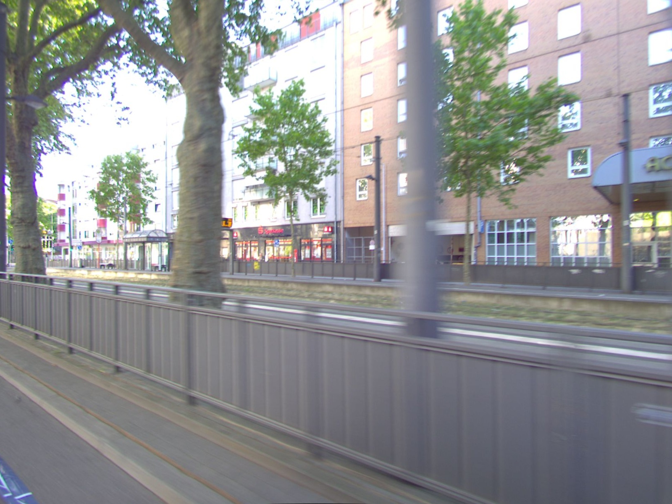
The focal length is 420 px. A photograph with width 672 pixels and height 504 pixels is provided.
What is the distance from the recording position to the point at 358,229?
123 ft

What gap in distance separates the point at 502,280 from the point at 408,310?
21.0 feet

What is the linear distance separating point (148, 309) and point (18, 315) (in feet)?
9.33

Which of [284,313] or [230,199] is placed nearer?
[284,313]

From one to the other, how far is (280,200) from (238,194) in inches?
842

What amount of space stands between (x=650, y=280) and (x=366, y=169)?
2321 centimetres

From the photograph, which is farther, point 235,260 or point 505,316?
point 235,260

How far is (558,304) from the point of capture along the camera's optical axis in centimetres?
1205

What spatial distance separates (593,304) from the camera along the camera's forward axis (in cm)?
1153

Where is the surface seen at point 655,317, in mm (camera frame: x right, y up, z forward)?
(7682, -1534, 10371)

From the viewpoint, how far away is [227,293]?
7001 mm

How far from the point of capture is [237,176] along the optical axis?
44367 mm

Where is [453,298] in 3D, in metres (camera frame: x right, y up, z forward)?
(3.88, -1.51, 13.99)

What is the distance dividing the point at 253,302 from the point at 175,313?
6.71 feet

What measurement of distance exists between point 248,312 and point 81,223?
244ft

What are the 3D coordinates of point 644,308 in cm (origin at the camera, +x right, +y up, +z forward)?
(776, -138, 1084)

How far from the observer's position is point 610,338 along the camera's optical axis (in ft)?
25.2

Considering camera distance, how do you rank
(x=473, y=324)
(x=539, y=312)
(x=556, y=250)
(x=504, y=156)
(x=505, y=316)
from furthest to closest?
(x=556, y=250), (x=504, y=156), (x=539, y=312), (x=505, y=316), (x=473, y=324)

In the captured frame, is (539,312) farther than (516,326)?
Yes

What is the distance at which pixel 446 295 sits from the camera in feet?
46.5

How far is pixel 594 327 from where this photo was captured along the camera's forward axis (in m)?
8.94

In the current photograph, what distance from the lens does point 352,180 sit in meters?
35.2

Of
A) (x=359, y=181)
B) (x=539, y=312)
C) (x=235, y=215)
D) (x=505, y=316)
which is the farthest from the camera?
(x=235, y=215)
